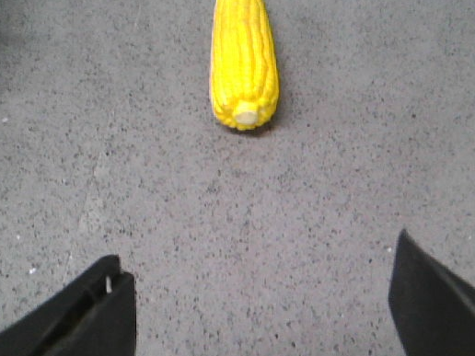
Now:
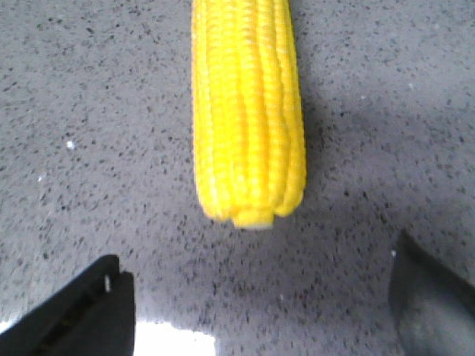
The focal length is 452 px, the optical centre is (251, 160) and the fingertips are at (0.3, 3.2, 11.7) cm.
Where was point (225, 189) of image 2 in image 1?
[228, 86]
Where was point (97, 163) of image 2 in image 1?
[147, 108]
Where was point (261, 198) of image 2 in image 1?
[250, 87]
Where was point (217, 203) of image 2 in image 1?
[223, 96]
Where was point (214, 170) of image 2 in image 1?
[222, 75]
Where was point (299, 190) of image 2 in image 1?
[274, 90]
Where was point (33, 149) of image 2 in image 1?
[107, 100]
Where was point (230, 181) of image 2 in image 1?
[231, 80]
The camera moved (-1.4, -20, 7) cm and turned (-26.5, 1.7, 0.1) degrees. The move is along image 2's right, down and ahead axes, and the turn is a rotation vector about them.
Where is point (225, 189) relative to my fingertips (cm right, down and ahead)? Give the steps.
In image 1: (228, 86)
Lens distortion: small
Without the rotation = (228, 86) rotated by (26.5, -1.7, -0.1) degrees = (207, -166)
Shift in y = -166 - 189 = -355 px
Pixels from centre = -166 - 160 = -326 px
Depth = (focal length * move down - pixels from centre * move ahead) / shift = (452 * (-20) - (-326) * 7) / (-355) = (-9040 - (-2282)) / (-355) = -6758 / (-355) = 19.0 cm
Right of the camera = (x - centre x) * depth / focal length = (225 - 251) * 19.0 / 452 = -1.1 cm
Down from the camera = (y - centre y) * depth / focal length = (189 - 160) * 19.0 / 452 = 1.2 cm
From the fingertips = (right, down, depth) - fingertips = (-1.1, 1.2, 19.0) - (0.3, 3.2, 11.7) = (-1.4, -2.0, 7.3) cm
Between the fingers? no
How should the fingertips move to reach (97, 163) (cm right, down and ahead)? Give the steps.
In image 1: (147, 108)
Lens distortion: small
Without the rotation = (147, 108) rotated by (26.5, -1.7, -0.1) degrees = (111, -136)
Shift in y = -136 - 163 = -299 px
Pixels from centre = -136 - 160 = -296 px
Depth = (focal length * move down - pixels from centre * move ahead) / shift = (452 * (-20) - (-296) * 7) / (-299) = (-9040 - (-2072)) / (-299) = -6968 / (-299) = 23.3 cm
Right of the camera = (x - centre x) * depth / focal length = (97 - 251) * 23.3 / 452 = -7.9 cm
Down from the camera = (y - centre y) * depth / focal length = (163 - 160) * 23.3 / 452 = 0.2 cm
From the fingertips = (right, down, depth) - fingertips = (-7.9, 0.2, 23.3) - (0.3, 3.2, 11.7) = (-8.2, -3.0, 11.6) cm
Between the fingers? no
